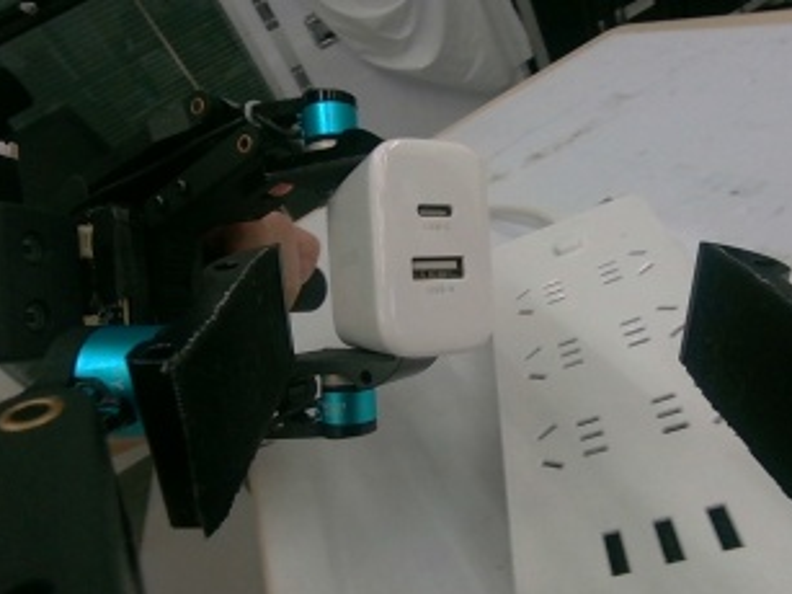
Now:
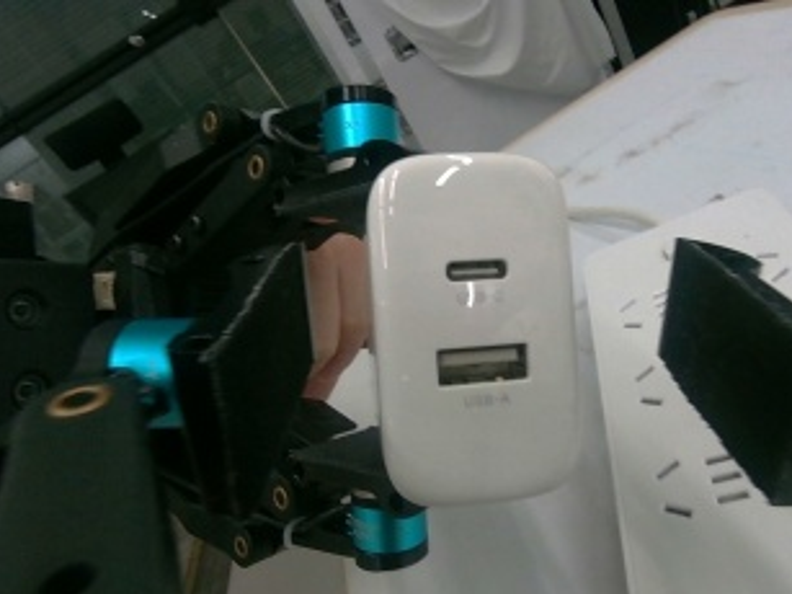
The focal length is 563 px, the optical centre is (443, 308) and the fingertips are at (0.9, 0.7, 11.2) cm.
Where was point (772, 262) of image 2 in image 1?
[640, 258]
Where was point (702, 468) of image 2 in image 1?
[573, 429]
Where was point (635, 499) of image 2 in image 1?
[519, 457]
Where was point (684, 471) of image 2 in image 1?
[559, 432]
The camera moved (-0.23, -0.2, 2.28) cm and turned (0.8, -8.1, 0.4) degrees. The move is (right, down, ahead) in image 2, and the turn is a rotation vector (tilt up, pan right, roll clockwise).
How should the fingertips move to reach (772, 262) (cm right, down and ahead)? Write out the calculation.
Same point in image 1: (640, 258)
Lens distortion: small
Without the rotation = (640, 258) rotated by (-0.8, 8.1, -0.4) degrees = (734, 261)
Disparity in x = 734 - 772 = -38 px
Pixels from centre = 734 - 443 = 291 px
Depth = (focal length * move right - pixels from centre * move ahead) / disparity = (563 * (-0.23) - 291 * 2.28) / (-38) = (-129.49 - 663.48) / (-38) = -792.97 / (-38) = 20.9 cm
Right of the camera = (x - centre x) * depth / focal length = (772 - 443) * 20.9 / 563 = 12.2 cm
Down from the camera = (y - centre y) * depth / focal length = (262 - 308) * 20.9 / 563 = -1.7 cm
From the fingertips = (right, down, depth) - fingertips = (12.2, -1.7, 20.9) - (0.9, 0.7, 11.2) = (11.3, -2.4, 9.7) cm
Between the fingers? no
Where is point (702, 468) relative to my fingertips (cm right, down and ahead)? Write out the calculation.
Same point in image 1: (573, 429)
Lens distortion: small
Without the rotation = (573, 429) rotated by (-0.8, 8.1, -0.4) degrees = (662, 442)
Disparity in x = 662 - 702 = -40 px
Pixels from centre = 662 - 443 = 219 px
Depth = (focal length * move right - pixels from centre * move ahead) / disparity = (563 * (-0.23) - 219 * 2.28) / (-40) = (-129.49 - 499.32) / (-40) = -628.81 / (-40) = 15.7 cm
Right of the camera = (x - centre x) * depth / focal length = (702 - 443) * 15.7 / 563 = 7.2 cm
Down from the camera = (y - centre y) * depth / focal length = (468 - 308) * 15.7 / 563 = 4.5 cm
From the fingertips = (right, down, depth) - fingertips = (7.2, 4.5, 15.7) - (0.9, 0.7, 11.2) = (6.3, 3.8, 4.5) cm
Between the fingers? no
